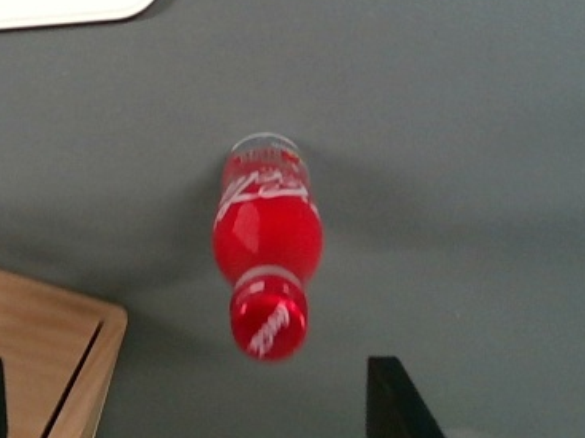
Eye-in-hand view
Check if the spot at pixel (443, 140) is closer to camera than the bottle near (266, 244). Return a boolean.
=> False
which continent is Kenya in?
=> Kenya is in Africa.
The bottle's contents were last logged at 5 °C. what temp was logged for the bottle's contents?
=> 5 °C
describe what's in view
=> A red bottle with white script lettering sits on a grey surface, with part of a wooden object at lower left, a white edge at top left and dark gripper-like parts along the bottom.
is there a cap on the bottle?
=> Yes, the bottle has its cap on.
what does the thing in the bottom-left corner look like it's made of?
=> Wood
